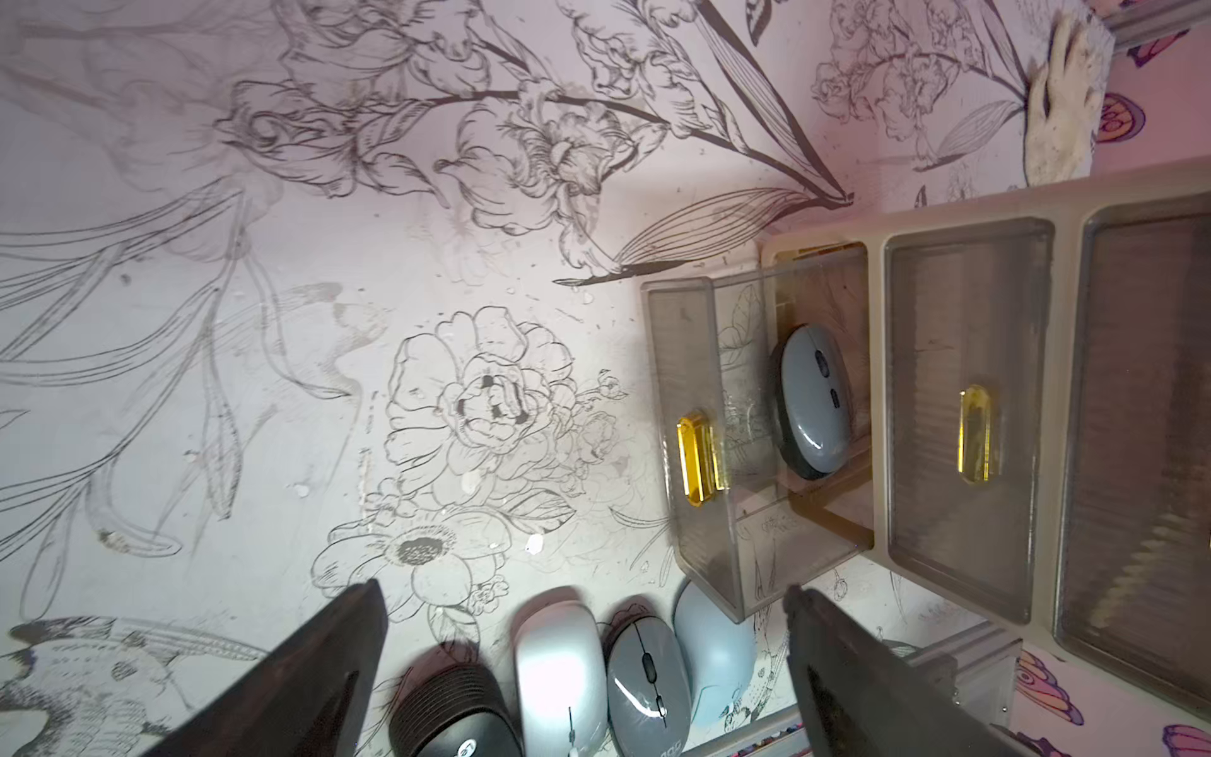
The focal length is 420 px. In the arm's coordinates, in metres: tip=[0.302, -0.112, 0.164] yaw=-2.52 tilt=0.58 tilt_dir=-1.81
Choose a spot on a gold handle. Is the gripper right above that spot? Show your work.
Gold handle: pixel (977, 453)
Where the gripper would land: (460, 443)
Error right in the image ~ 0.233 m
Error up in the image ~ -0.002 m
Image right, in the arm's axes = (cos(yaw), sin(yaw)) = (cos(-2.52), sin(-2.52)) = (-0.813, -0.582)
Image up, in the arm's axes = (-sin(yaw), cos(yaw)) = (0.582, -0.813)
Move = error right * image right + error up * image up = 0.233 * (-0.813, -0.582) + (-0.002) * (0.582, -0.813) = (-0.191, -0.134) m
Goal = tip + move = (0.302, -0.112) + (-0.191, -0.134) = (0.111, -0.246) m
Distance to move = sqrt((-0.191)**2 + (-0.134)**2) = 0.233 m
Lined up (within 0.02 m)? 0.233 >= 0.02, so no
